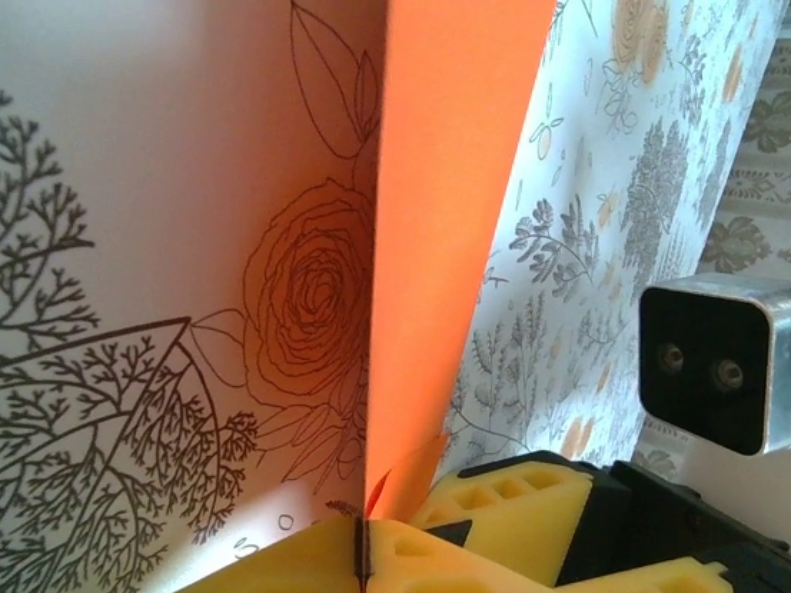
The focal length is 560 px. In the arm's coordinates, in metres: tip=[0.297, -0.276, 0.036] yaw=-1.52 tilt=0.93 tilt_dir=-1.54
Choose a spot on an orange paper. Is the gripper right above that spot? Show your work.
Orange paper: pixel (462, 63)
Spot straight below the gripper: (271, 497)
Gap right in the image: about 0.049 m
Gap up in the image: about 0.073 m
Image right, in the arm's axes = (cos(yaw), sin(yaw)) = (cos(-1.52), sin(-1.52)) = (0.051, -0.999)
Image up, in the arm's axes = (-sin(yaw), cos(yaw)) = (0.999, 0.051)
Move = gap right * image right + gap up * image up = 0.049 * (0.051, -0.999) + 0.073 * (0.999, 0.051) = (0.075, -0.045) m
New position = tip + move = (0.297, -0.276) + (0.075, -0.045) = (0.372, -0.321) m
Distance to move = sqrt(0.075^2 + (-0.045)^2) = 0.087 m
Lined up (within 0.02 m)? 0.087 >= 0.02, so no
